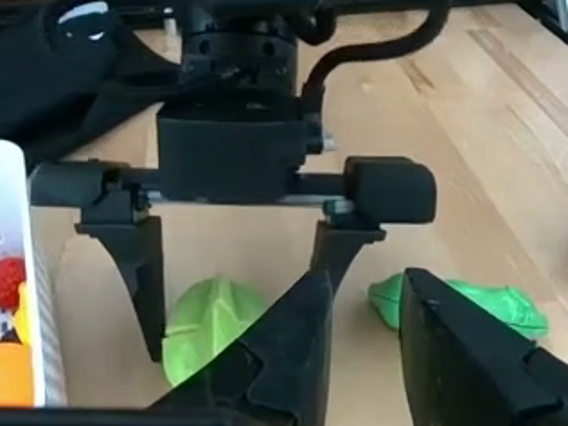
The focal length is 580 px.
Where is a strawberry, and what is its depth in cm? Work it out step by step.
Position in the image: (6, 277)
Edge pixels: (8, 257), (8, 310)
Size in the image = 310 - 257 = 53 px
Real size: about 2.8 cm
Depth = focal length * real size / size in the image = 580 * 2.8 / 53 = 30.6 cm
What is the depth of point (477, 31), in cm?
63.4
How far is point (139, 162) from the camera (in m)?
0.437
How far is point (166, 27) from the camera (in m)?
0.627
